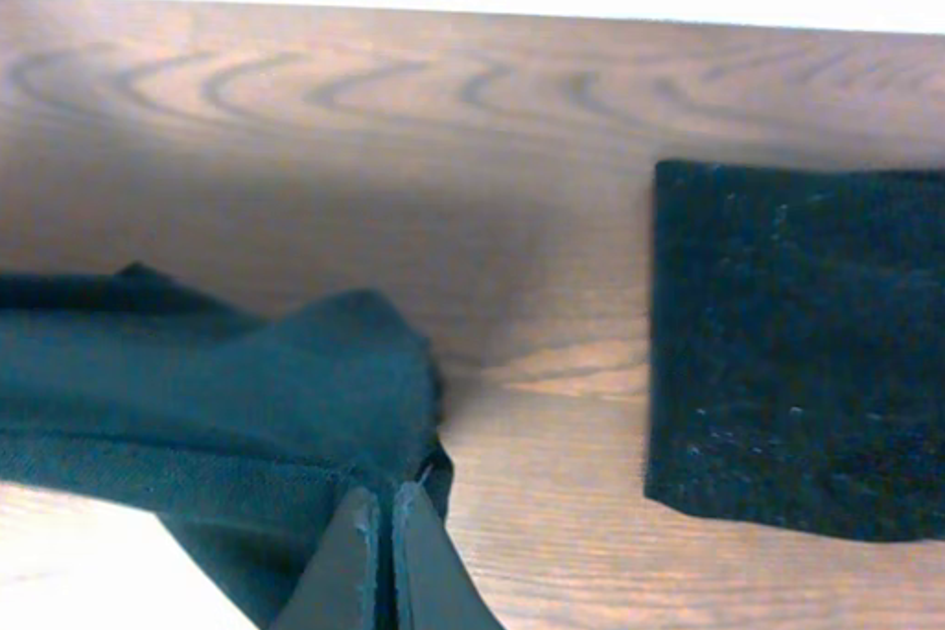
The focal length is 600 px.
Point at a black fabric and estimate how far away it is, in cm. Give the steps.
Position in the image: (816, 304)
Endpoints: (812, 531), (824, 174)
Size in the image = √((824 − 812)² + (531 − 174)²) = 357 px
Actual size ≈ 24.5 cm
Depth = focal length × actual size / size in the image = 600 × 24.5 / 357 = 41.2 cm
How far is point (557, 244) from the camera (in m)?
0.495
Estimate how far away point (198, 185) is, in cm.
54.0
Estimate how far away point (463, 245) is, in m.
0.502
